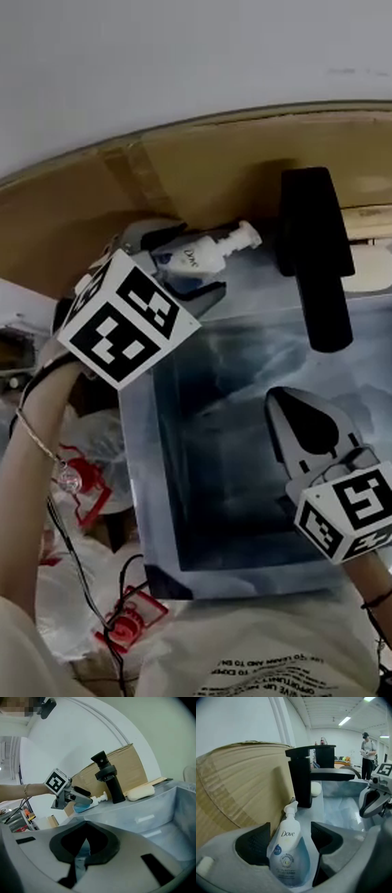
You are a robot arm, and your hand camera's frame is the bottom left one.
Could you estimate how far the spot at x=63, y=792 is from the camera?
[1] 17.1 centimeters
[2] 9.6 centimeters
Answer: 1
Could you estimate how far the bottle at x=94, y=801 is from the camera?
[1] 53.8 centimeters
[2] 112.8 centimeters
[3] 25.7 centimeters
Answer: 3
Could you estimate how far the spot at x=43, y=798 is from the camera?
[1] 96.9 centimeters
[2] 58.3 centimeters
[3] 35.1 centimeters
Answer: 2
